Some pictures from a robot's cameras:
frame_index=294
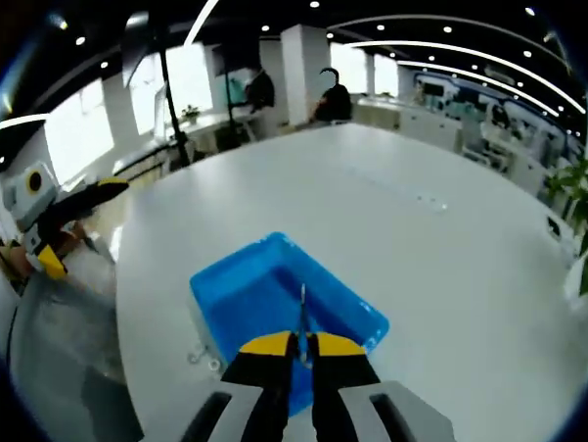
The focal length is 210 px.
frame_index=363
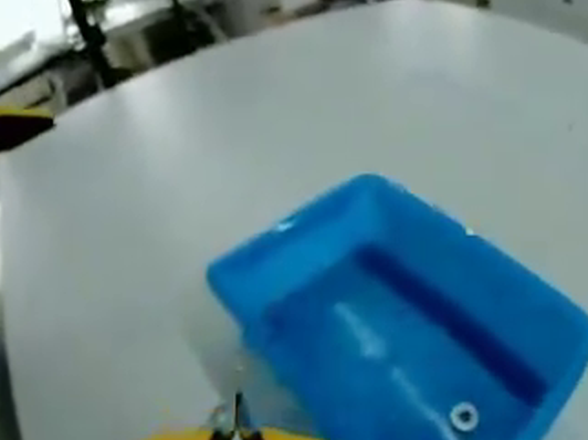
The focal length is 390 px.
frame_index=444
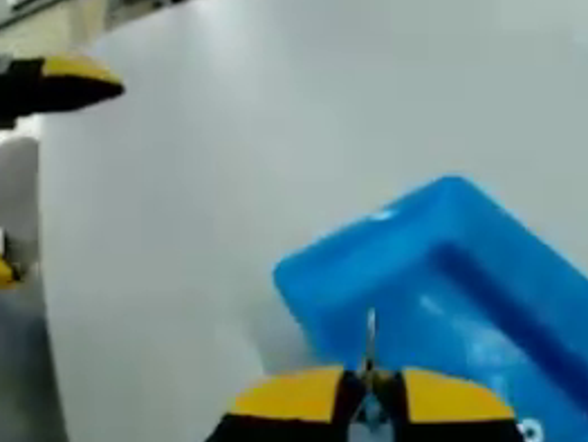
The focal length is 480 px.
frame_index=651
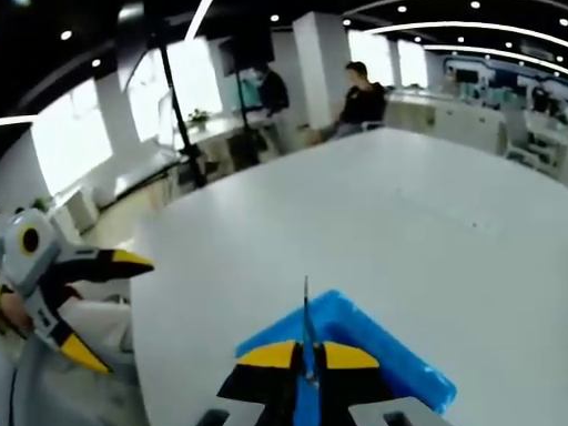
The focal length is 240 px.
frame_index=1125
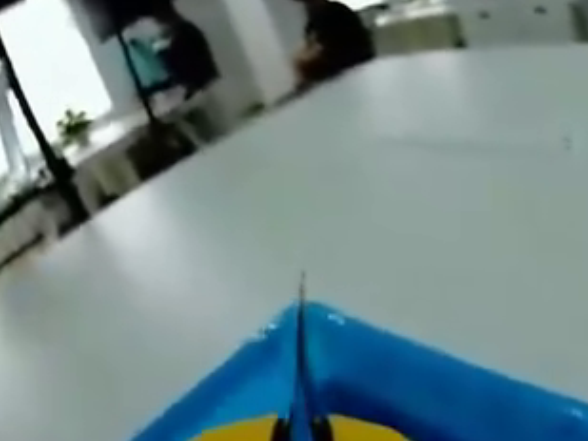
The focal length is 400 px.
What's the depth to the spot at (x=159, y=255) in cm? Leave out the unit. 44.2
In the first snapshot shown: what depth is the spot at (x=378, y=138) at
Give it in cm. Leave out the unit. 79.7
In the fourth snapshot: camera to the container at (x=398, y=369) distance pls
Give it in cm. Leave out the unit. 16.4
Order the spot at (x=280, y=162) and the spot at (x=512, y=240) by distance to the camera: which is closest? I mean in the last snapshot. spot at (x=512, y=240)
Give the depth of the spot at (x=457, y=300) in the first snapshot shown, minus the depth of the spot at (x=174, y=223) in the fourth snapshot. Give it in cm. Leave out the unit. -38.4
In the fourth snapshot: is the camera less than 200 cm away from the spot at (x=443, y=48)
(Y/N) N
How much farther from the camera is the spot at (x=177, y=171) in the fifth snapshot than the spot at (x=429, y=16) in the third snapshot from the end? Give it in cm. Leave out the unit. 21.0
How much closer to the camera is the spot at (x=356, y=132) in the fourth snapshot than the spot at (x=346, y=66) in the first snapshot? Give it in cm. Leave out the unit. 207.6
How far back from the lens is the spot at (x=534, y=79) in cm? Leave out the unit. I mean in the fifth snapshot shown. 54.5
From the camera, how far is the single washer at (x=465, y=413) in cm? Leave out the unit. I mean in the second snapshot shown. 16.5
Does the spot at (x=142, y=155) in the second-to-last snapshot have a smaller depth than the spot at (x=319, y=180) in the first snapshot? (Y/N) N
